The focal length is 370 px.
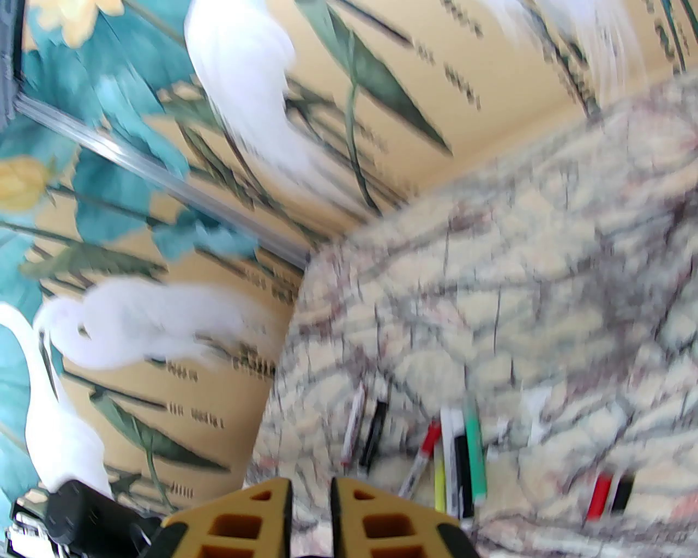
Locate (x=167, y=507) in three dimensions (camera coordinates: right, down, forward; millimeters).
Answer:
(-329, 503, 650)

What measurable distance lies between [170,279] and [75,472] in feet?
1.65

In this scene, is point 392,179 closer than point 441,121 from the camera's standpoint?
No

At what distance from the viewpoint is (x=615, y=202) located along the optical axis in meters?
0.30

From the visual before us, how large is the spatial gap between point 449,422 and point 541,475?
0.14 m

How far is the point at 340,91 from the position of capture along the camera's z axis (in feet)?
1.70

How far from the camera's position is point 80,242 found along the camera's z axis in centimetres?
69.2

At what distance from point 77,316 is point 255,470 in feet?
1.63

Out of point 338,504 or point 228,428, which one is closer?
point 338,504

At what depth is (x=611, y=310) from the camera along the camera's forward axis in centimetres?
26.9

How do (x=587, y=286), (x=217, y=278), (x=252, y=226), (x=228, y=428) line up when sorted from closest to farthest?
(x=587, y=286) → (x=228, y=428) → (x=217, y=278) → (x=252, y=226)

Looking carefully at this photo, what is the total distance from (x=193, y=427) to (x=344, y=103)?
0.72m

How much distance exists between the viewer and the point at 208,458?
739 mm

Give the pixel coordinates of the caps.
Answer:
[599, 496]

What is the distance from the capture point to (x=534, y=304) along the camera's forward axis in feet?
1.18

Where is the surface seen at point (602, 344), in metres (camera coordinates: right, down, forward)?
(0.280, 0.060, 0.265)

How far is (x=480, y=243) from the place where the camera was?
47.3 centimetres

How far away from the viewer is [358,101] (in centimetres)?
52.8
